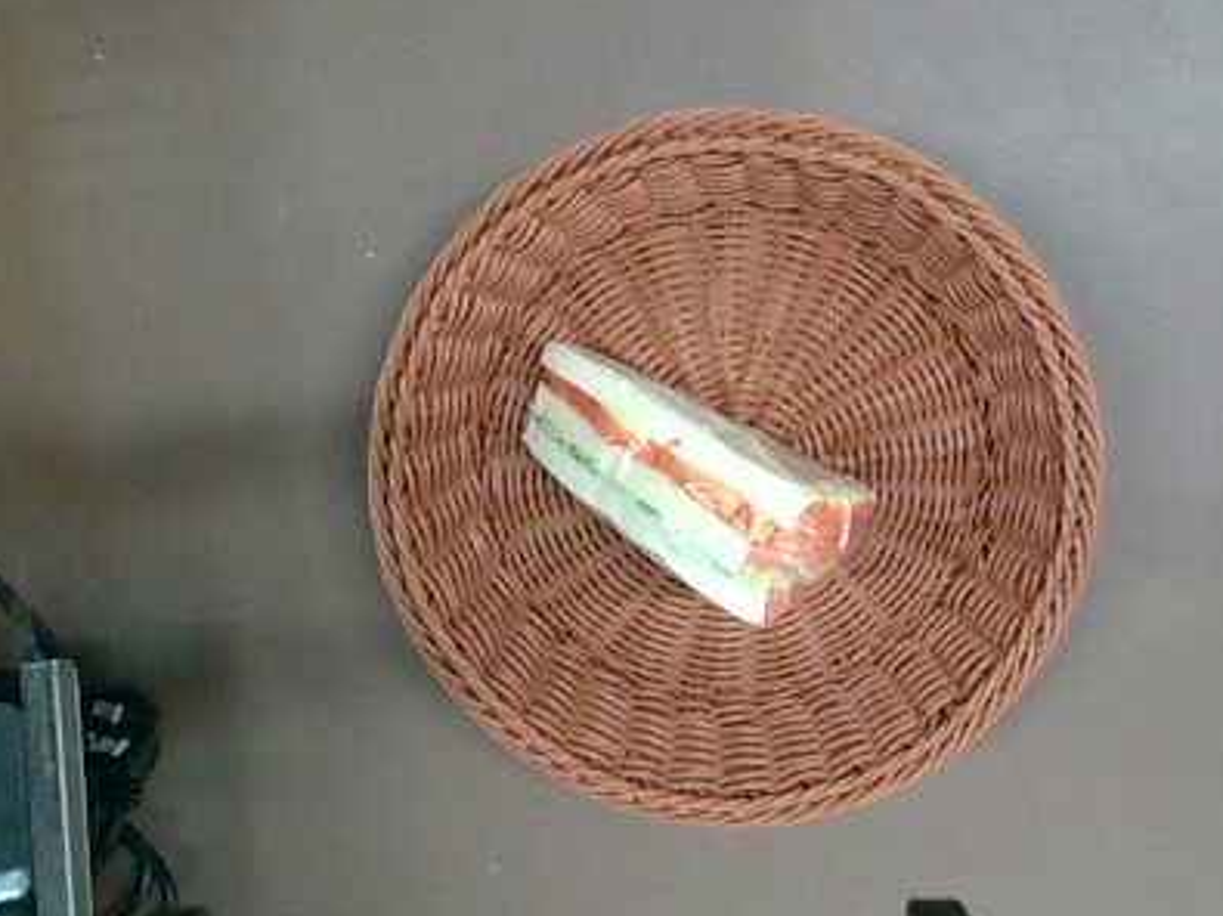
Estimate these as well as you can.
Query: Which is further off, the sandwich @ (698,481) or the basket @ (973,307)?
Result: The basket
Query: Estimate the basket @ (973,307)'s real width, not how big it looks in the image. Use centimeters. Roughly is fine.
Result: Approximately 29 cm
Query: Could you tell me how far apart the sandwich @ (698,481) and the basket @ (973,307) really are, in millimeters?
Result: Approximately 148 mm
